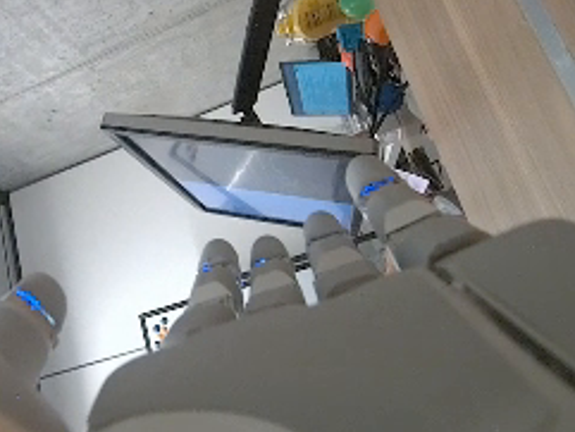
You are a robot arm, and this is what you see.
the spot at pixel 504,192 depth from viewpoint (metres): 0.43
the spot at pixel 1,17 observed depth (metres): 1.33
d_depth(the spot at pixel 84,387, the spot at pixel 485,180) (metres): 1.88
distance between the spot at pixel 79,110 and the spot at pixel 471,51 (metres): 1.90
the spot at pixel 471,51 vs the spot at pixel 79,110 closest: spot at pixel 471,51
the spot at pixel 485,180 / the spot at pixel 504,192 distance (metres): 0.03
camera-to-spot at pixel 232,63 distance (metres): 2.14
